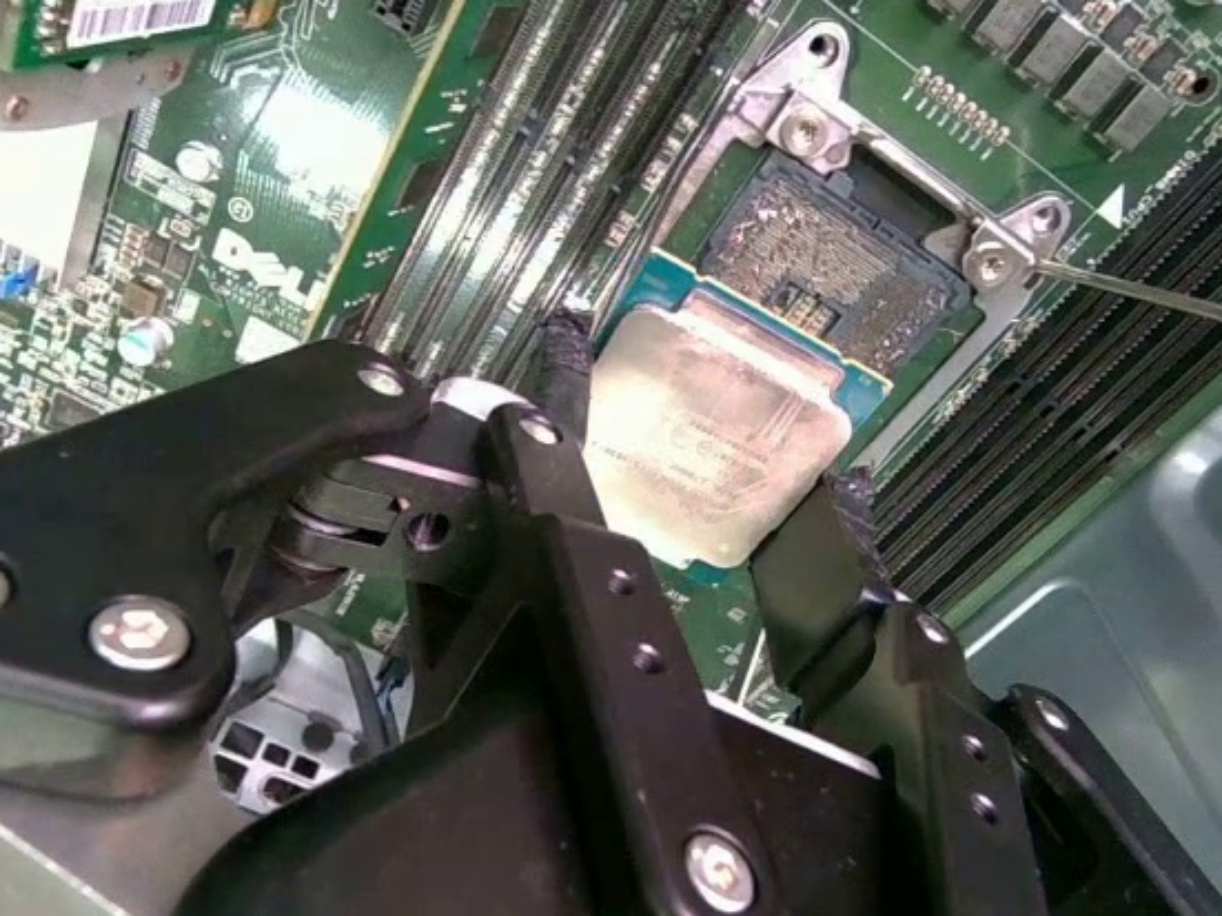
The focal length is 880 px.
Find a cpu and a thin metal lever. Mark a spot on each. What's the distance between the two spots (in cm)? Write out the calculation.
Cpu: at (719, 451), depth ~ 14.5 cm
Thin metal lever: at (1194, 304), depth ~ 13.6 cm
Offset in the image plane ~ 7.7 cm
Depth offset = 14.5 - 13.6 = 0.9 cm
Straight-line distance = sqrt(offset in the image plane**2 + depth offset**2) = sqrt(7.7**2 + 0.9**2) = 7.8 cm
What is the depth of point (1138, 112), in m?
0.158
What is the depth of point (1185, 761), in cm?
16.4
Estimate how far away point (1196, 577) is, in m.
0.182
